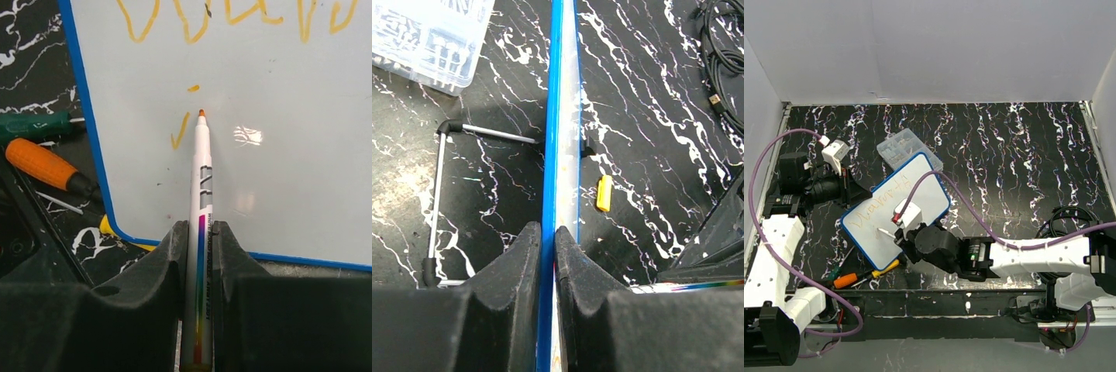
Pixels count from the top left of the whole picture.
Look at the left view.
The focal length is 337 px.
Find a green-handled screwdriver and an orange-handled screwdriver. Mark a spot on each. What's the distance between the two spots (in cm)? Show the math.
Green-handled screwdriver: at (18, 128), depth ≈ 29.1 cm
Orange-handled screwdriver: at (43, 166), depth ≈ 28.0 cm
Offset in the image plane ≈ 4.4 cm
Depth offset = 29.1 - 28.0 = 1.1 cm
Distance = √(offset in the image plane² + depth offset²) = √(4.4² + 1.1²) = 4.5 cm
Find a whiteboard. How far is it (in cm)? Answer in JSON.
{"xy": [355, 177], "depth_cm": 20.2}
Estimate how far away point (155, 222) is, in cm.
24.5
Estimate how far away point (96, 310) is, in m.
0.032
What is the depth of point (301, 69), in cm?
16.5
